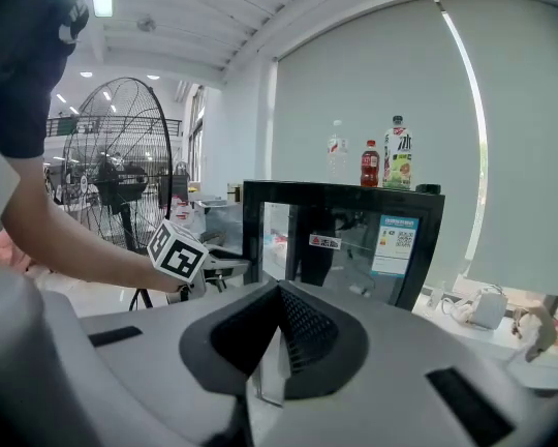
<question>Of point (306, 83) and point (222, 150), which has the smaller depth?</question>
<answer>Point (306, 83) is nearer.</answer>
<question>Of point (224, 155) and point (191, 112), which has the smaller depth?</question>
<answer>Point (224, 155) is nearer.</answer>
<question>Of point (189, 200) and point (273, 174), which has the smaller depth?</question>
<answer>Point (273, 174) is nearer.</answer>
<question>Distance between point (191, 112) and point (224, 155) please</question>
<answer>Approximately 4.92 meters.</answer>
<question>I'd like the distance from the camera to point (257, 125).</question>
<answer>I'd say 1.47 meters.</answer>
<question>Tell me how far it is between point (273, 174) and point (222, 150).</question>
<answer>That's roughly 1.12 meters.</answer>
